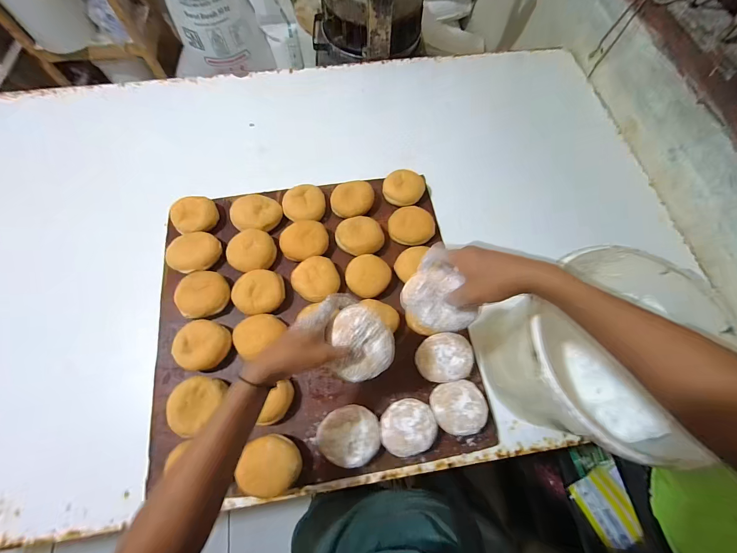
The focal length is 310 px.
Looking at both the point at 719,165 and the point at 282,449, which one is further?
the point at 719,165

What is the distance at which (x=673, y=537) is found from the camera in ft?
1.696

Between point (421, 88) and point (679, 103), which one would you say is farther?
point (421, 88)

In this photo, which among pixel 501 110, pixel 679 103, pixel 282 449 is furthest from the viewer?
pixel 501 110

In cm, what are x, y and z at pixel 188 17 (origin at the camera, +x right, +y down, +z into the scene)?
(-82.5, -118.8, 142.6)

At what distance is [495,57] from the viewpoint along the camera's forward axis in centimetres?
89.2

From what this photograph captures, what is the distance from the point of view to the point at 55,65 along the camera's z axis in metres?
1.595

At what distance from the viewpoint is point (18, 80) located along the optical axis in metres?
1.683

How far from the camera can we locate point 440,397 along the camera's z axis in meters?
0.523

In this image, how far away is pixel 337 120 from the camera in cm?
100.0

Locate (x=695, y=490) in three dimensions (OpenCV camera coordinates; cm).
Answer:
(53.2, 34.8, 50.5)

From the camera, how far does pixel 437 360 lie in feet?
1.712

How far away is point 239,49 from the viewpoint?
5.402 feet

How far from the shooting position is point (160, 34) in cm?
168.5

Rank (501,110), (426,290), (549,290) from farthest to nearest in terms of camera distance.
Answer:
(501,110) → (426,290) → (549,290)

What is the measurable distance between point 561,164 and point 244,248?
994mm

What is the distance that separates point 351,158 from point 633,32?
78.8 cm

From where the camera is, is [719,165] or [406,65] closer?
[719,165]

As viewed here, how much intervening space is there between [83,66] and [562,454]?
9.327 feet

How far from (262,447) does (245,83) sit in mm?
909

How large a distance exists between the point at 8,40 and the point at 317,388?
2507 millimetres

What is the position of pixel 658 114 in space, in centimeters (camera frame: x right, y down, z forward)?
(63.7, -35.7, 68.4)

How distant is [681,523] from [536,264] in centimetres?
59.0
